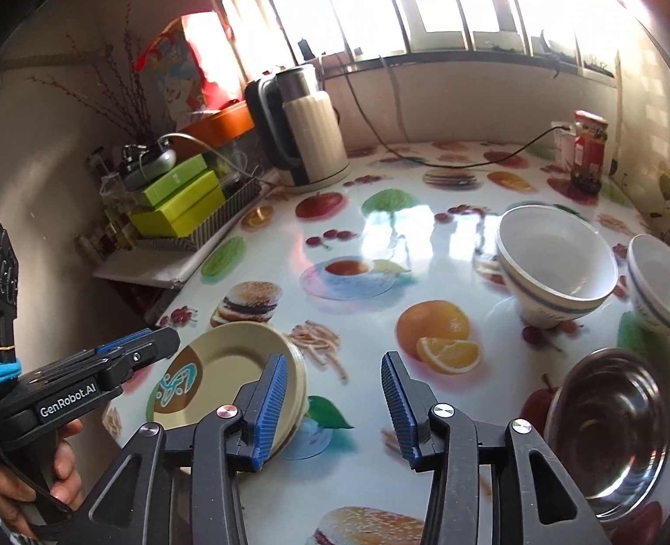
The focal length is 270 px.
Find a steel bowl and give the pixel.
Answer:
[608,425]

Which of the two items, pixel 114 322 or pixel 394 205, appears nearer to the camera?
pixel 394 205

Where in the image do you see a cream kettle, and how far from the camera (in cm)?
(306, 131), 42.3 cm

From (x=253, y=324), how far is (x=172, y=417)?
0.394 ft

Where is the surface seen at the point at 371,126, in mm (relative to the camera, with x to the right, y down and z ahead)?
(91, -362, 592)

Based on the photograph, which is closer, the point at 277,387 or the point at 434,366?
the point at 277,387

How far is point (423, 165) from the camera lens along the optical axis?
1.529 ft

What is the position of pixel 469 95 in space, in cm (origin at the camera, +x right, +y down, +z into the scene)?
(30.1, -40.1, 45.2)

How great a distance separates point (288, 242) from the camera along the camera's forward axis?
380 millimetres

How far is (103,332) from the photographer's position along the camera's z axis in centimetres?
75.3

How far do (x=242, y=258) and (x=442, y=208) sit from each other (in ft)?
0.973

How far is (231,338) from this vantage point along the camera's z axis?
23.7 centimetres

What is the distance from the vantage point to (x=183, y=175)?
0.471m

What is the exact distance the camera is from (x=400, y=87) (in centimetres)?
50.1

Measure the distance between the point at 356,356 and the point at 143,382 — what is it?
27.4 cm

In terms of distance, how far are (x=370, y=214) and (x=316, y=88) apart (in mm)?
273

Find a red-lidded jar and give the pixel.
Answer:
(589, 153)

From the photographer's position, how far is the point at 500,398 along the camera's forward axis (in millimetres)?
154

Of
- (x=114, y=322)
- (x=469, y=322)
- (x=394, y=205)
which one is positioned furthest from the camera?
(x=114, y=322)

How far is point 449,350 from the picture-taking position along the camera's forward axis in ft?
0.647
